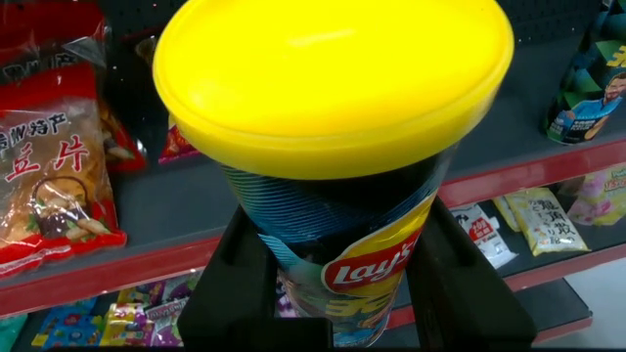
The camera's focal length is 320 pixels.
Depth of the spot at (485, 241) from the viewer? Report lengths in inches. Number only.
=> 30.1
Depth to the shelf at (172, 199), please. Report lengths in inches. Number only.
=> 16.9
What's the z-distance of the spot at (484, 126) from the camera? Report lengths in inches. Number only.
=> 18.6
